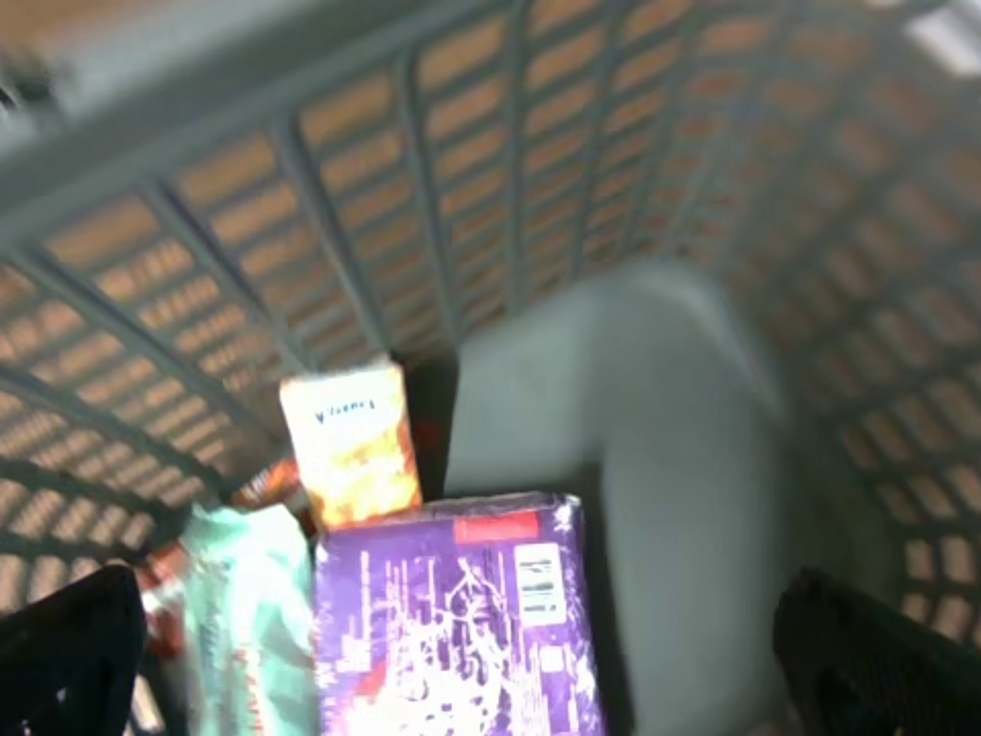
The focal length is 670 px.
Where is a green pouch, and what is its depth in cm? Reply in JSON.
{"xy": [252, 612], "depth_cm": 29.7}
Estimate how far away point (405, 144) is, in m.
0.204
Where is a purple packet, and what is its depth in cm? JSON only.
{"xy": [450, 612], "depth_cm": 28.4}
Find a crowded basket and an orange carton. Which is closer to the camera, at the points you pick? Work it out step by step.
Crowded basket: at (409, 225), depth ≈ 24.3 cm
Orange carton: at (354, 442), depth ≈ 31.7 cm
Depths: 24.3 < 31.7
Closer: crowded basket
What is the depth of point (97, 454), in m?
0.265
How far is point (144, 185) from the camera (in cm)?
16.7
